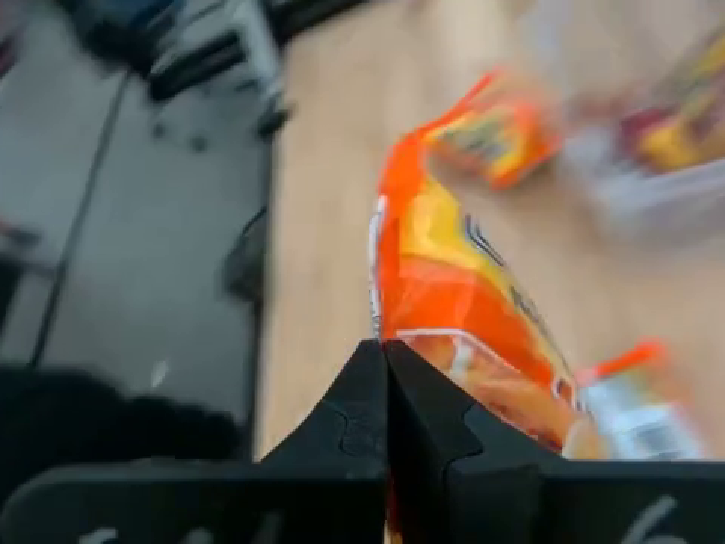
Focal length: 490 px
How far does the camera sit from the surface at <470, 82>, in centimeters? Roughly 54.2cm.
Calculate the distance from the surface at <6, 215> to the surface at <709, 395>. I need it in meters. Estimated: 3.045m.
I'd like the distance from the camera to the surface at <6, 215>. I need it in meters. Around 2.490m.
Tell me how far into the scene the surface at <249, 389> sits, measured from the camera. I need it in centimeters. Somewhere near 48.6cm.
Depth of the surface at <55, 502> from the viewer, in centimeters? About 3.3cm from the camera.
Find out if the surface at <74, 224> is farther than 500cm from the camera no
